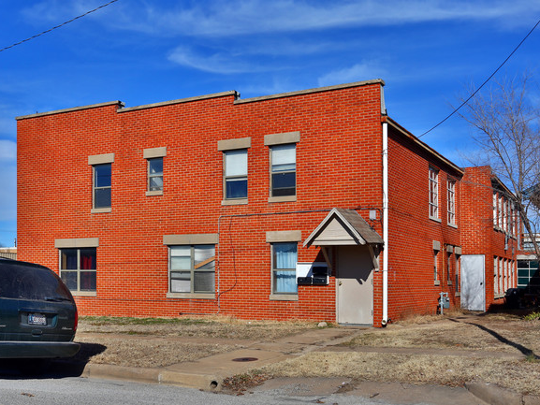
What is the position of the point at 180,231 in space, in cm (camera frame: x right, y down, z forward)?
(-268, 87, 1974)

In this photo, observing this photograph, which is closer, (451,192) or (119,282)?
(119,282)

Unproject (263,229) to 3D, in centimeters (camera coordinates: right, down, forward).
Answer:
(-18, 76, 1845)

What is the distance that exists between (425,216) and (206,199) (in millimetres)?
7016

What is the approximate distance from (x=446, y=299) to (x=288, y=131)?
8580 millimetres

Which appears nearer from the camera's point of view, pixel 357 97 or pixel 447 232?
pixel 357 97

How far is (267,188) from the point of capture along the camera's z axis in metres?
18.6

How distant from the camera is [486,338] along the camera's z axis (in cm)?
1315

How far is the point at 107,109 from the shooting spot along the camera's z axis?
21.0m

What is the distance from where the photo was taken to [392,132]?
59.3ft

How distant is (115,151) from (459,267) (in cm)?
1379

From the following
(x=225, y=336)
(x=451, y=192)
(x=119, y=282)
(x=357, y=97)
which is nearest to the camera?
(x=225, y=336)

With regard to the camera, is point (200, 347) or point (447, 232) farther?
point (447, 232)

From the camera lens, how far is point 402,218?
1865 centimetres

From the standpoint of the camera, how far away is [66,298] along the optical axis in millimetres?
10155

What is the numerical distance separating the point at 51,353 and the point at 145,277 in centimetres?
1071

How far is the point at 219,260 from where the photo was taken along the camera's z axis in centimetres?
1909

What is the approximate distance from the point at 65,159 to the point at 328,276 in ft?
32.5

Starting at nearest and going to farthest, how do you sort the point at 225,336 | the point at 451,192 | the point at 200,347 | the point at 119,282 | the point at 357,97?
the point at 200,347
the point at 225,336
the point at 357,97
the point at 119,282
the point at 451,192

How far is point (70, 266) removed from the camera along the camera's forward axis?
71.7 ft

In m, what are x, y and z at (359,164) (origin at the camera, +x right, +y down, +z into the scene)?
(2.35, -1.00, 17.32)

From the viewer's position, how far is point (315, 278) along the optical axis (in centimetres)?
1750

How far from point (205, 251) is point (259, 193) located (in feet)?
8.17
